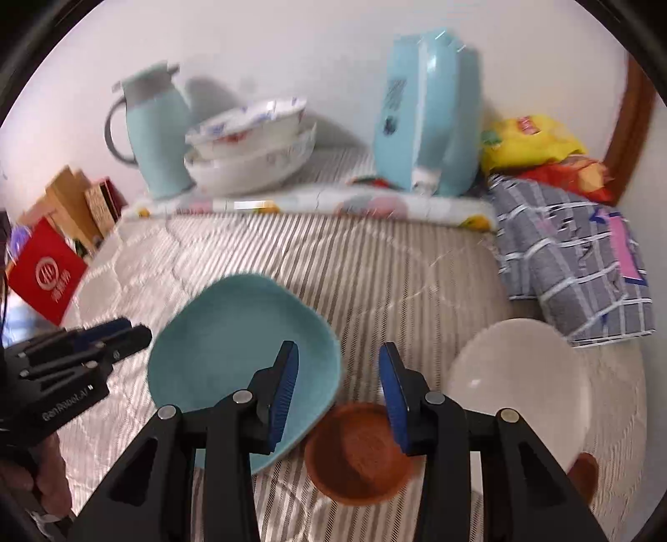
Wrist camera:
> Tell me the distance from the viewpoint to the small brown bowl near x=358, y=455. [cm] No need to be exact. Leave out the unit.
15
> From where this photo was taken, how far away is the white plate near x=525, y=383? [cm] No need to be exact. Leave out the unit.
16
> Tell me how far into the scene the surface at x=181, y=279 sits, measured from the camera. [cm] No need to be exact. Leave out the unit.
26
